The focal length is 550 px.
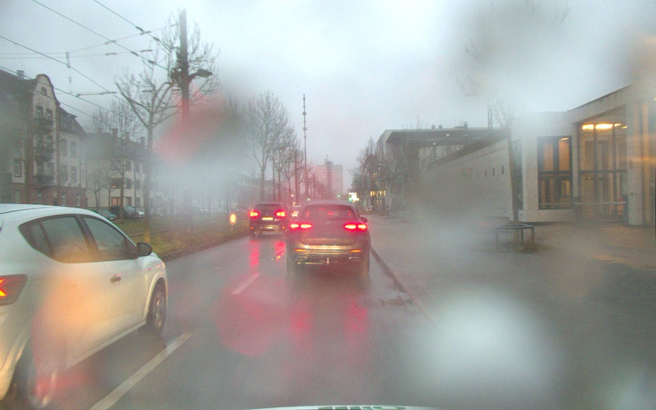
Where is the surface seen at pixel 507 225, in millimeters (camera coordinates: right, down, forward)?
(5504, 709, 17453)

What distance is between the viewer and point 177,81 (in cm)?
1805

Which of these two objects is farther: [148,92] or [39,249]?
[148,92]

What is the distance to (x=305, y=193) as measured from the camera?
11.4m

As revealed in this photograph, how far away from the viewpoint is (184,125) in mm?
21121

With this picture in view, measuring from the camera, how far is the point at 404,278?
11.2m

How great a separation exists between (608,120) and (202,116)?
20802 mm

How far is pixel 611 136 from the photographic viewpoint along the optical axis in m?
36.6

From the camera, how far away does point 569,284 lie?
9.47 m

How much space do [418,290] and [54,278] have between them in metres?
6.86

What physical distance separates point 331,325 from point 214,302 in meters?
3.24

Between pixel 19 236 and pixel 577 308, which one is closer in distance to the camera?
pixel 19 236

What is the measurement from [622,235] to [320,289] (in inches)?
483

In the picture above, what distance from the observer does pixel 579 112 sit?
27661 mm

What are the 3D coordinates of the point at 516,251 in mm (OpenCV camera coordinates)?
(5185, 1333, 15597)

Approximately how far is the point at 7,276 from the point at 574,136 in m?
29.1

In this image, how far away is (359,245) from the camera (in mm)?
11385

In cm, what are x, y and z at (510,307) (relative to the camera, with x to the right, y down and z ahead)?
(251, 142, 781)

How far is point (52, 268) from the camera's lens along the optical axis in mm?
3949

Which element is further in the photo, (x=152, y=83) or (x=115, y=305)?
(x=152, y=83)

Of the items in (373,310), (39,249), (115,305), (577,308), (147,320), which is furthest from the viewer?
(373,310)

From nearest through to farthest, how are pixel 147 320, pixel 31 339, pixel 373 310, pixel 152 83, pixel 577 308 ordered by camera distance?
pixel 31 339
pixel 147 320
pixel 577 308
pixel 373 310
pixel 152 83

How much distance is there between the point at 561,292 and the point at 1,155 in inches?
2740
